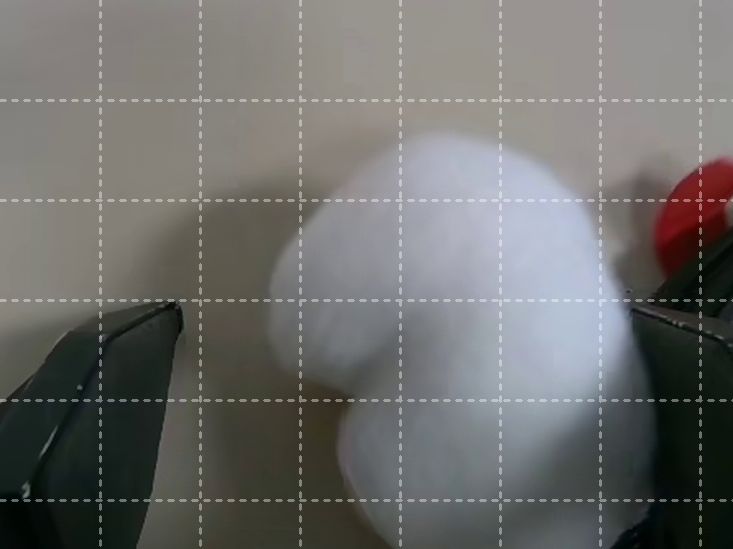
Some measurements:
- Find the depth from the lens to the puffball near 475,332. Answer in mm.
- It's about 81 millimetres away.
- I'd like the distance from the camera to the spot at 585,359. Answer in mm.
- Approximately 81 millimetres.
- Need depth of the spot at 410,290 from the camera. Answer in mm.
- Around 84 millimetres.
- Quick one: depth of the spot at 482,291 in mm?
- About 83 millimetres from the camera.
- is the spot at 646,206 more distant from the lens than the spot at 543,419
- Yes
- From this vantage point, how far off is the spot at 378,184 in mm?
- 87 millimetres from the camera.
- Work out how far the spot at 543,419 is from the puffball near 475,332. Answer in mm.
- About 13 millimetres.
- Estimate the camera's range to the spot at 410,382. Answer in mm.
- Roughly 82 millimetres from the viewpoint.
